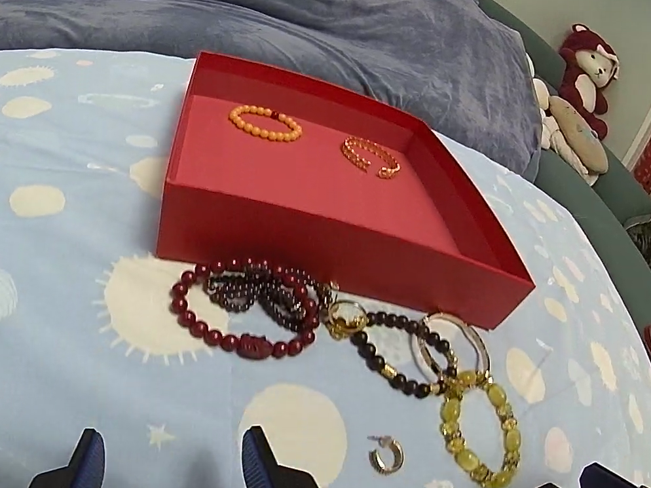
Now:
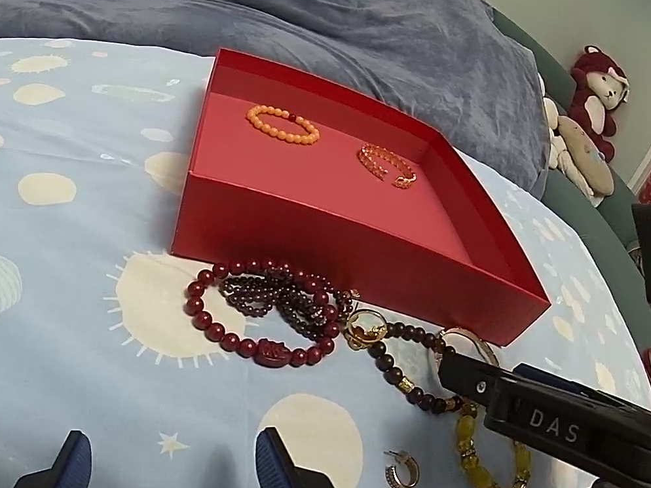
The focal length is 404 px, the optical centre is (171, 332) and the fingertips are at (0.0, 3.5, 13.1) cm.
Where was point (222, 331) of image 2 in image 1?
[205, 328]
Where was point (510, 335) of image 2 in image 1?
[496, 318]
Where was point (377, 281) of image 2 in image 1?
[358, 272]
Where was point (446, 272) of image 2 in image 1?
[428, 260]
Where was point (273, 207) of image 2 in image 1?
[253, 209]
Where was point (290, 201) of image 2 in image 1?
[269, 203]
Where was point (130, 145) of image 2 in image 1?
[115, 152]
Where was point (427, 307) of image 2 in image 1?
[410, 295]
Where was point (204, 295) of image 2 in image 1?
[188, 294]
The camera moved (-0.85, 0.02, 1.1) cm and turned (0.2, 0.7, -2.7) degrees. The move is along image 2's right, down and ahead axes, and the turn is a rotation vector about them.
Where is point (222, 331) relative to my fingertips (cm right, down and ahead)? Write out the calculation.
In image 1: (205, 328)
Lens distortion: small
With the camera's turn undone = (205, 328) rotated by (-0.2, -0.7, 2.7) degrees = (200, 331)
Shift in x = 200 - 222 = -22 px
Pixels from centre = 200 - 171 = 29 px
Depth = (focal length * move right - pixels from centre * move ahead) / shift = (404 * (-0.85) - 29 * 1.1) / (-22) = (-343.4 - 31.9) / (-22) = -375.3 / (-22) = 17.1 cm
Right of the camera = (x - centre x) * depth / focal length = (222 - 171) * 17.1 / 404 = 2.2 cm
Down from the camera = (y - centre y) * depth / focal length = (331 - 332) * 17.1 / 404 = 0.0 cm
From the fingertips = (right, down, depth) - fingertips = (2.2, 0.0, 17.1) - (0.0, 3.5, 13.1) = (2.2, -3.5, 4.0) cm
Between the fingers? no
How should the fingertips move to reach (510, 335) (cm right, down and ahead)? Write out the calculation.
In image 1: (496, 318)
Lens distortion: too large to triangulate
Depth by eye ≈ 20.1 cm
Right of the camera ≈ 22.9 cm
Down from the camera ≈ 0.2 cm
From the fingertips = (right, down, depth) - fingertips = (22.9, 0.2, 20.1) - (0.0, 3.5, 13.1) = (22.9, -3.3, 7.0) cm
Between the fingers? no
